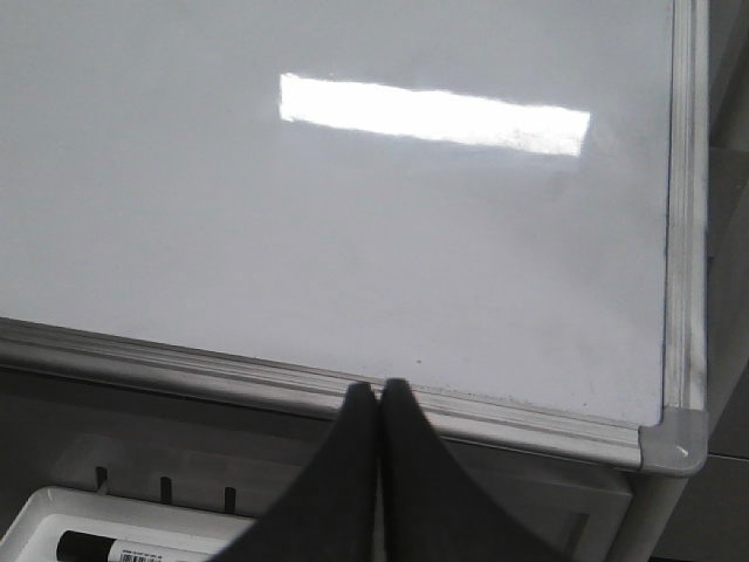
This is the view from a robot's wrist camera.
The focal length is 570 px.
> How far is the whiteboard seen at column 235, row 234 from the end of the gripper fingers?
That's about 19.1cm.
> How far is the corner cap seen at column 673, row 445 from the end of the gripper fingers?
That's about 20.4cm.
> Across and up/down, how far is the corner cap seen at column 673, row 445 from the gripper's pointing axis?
You'd move 13.5cm right and 9.7cm down.
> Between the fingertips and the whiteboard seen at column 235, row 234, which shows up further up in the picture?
The whiteboard seen at column 235, row 234 is further up in the picture.
